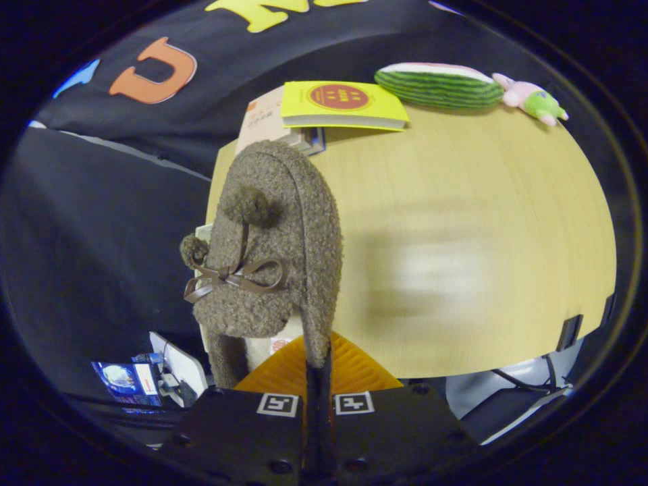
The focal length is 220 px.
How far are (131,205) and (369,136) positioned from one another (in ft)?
3.160

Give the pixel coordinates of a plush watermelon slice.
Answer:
[440,84]

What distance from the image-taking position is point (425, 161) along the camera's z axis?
368 millimetres

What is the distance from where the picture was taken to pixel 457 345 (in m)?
0.283

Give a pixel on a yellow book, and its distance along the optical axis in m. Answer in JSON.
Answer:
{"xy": [342, 104], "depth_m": 0.367}

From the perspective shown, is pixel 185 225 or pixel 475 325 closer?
pixel 475 325

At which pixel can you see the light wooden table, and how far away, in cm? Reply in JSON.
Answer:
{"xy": [471, 223], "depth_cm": 31.1}

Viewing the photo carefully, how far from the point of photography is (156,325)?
79.6 centimetres

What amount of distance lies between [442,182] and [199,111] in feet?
2.619

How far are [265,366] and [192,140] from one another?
0.973m

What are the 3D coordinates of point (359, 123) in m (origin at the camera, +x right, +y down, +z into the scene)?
(0.073, -0.277, 0.384)

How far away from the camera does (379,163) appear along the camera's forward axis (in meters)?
0.417

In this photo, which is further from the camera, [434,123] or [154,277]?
[154,277]

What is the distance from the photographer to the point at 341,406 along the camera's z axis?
59 millimetres

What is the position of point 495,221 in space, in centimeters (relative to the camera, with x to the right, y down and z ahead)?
(28.7, -4.5, 28.8)

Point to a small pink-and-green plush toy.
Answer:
[532, 98]

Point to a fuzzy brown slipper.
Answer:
[275,250]

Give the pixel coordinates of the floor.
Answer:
(93, 261)

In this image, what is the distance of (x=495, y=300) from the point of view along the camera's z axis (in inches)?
10.51

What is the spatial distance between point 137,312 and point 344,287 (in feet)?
3.315

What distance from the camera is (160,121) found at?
0.536m

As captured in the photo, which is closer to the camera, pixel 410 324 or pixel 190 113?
pixel 410 324

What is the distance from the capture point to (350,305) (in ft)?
1.291
